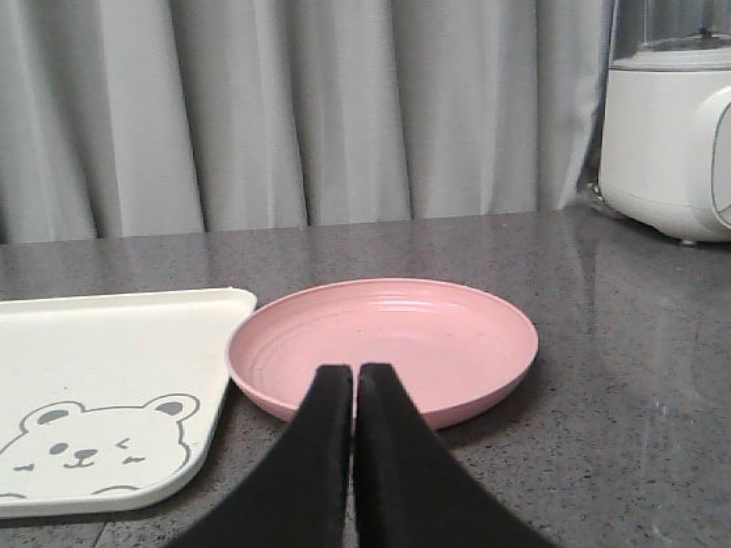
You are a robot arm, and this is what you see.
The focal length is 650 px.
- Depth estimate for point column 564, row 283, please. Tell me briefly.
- 564 mm from the camera.
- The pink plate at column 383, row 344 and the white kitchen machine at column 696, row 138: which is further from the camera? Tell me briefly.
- The white kitchen machine lies farther out.
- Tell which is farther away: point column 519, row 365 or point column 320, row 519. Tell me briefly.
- That would be point column 519, row 365.
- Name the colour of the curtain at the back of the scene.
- Light grey
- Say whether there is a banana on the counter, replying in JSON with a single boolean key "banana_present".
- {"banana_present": false}
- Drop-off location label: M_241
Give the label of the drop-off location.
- M_241
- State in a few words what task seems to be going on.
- Possibly handling tableware; unclear
